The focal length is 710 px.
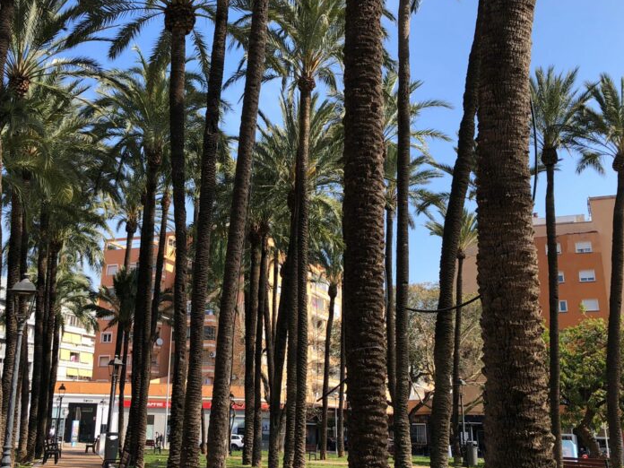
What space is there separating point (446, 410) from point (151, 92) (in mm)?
15496

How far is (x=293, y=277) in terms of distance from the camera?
2776 centimetres

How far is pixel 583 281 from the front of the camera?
211ft

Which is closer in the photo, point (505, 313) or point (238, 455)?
point (505, 313)

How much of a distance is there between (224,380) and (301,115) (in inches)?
501

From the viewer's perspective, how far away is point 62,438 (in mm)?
63160

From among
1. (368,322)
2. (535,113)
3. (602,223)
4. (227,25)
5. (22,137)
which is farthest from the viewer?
(602,223)

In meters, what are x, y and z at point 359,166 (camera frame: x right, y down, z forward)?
(0.50, -0.73, 7.69)

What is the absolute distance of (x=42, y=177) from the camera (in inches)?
888

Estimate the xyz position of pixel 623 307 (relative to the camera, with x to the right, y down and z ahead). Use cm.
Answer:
(2568, 603, 6152)

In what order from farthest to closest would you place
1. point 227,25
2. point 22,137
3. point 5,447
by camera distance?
point 22,137, point 227,25, point 5,447

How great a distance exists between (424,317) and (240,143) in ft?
143

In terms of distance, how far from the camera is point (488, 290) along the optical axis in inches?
247

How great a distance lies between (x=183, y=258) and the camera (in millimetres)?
20027

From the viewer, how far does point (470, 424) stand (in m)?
64.9

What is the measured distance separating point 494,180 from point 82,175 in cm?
2195

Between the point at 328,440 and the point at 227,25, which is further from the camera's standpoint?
the point at 328,440

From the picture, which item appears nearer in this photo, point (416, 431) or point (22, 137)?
point (22, 137)

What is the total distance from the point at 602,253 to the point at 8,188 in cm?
5284

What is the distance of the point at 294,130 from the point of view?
95.2 ft

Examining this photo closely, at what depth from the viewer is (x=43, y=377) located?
114ft

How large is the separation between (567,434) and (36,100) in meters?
45.1

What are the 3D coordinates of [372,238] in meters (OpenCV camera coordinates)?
(0.63, 0.04, 7.51)
